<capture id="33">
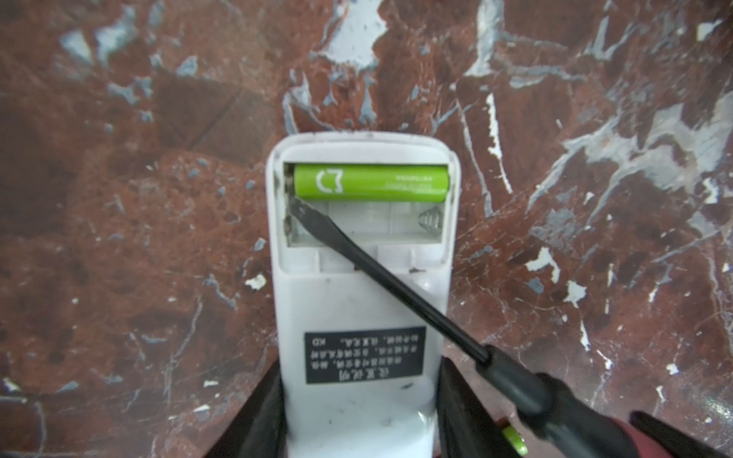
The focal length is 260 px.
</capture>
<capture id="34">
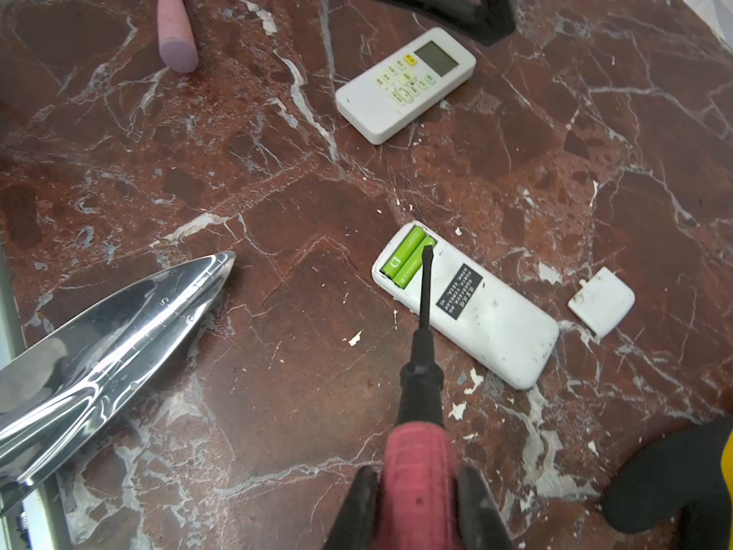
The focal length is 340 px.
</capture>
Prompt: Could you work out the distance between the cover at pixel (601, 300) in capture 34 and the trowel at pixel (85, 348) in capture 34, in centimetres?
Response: 34.6 centimeters

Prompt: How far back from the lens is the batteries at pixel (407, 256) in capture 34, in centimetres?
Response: 24.7 centimeters

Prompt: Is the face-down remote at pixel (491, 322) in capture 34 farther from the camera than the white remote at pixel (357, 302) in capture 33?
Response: yes

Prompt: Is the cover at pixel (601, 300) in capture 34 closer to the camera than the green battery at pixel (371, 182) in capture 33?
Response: no

